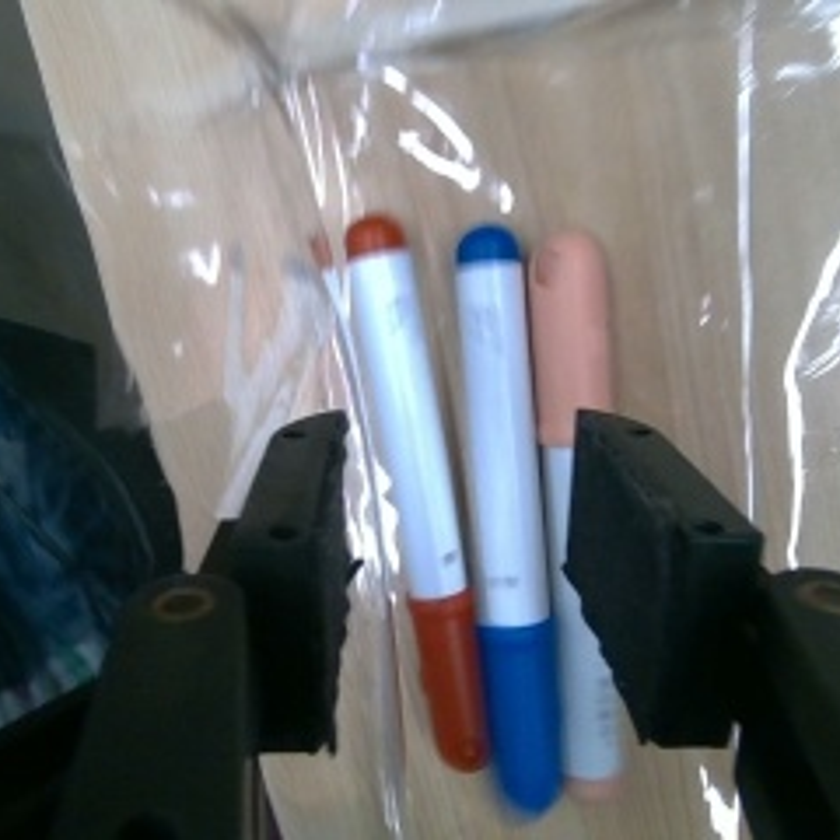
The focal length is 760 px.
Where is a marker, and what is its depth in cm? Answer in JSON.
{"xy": [393, 344], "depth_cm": 17.2}
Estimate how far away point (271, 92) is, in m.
0.182
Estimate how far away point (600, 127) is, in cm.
17.2
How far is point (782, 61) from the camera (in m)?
0.165
